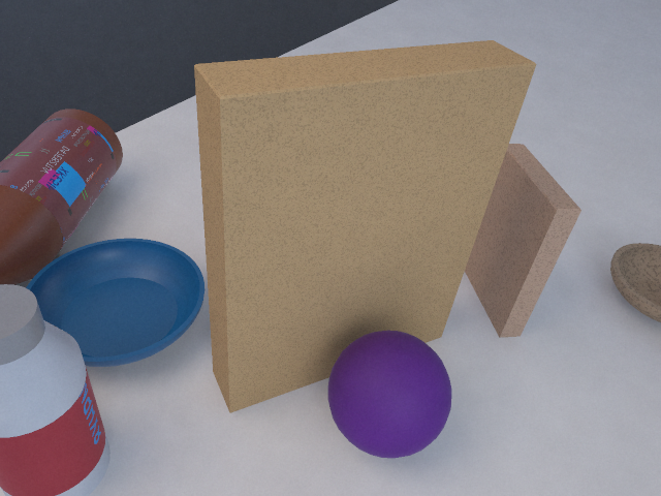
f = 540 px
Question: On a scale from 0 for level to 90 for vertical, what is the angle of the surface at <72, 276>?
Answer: 47°

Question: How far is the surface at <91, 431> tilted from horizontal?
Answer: 90°

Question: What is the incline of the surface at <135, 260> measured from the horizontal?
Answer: 46°

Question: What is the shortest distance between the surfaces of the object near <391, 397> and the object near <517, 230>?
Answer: 8.2 cm

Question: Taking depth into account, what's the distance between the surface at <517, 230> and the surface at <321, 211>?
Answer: 15.9 cm

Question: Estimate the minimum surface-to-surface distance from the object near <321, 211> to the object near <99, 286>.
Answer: 2.0 cm

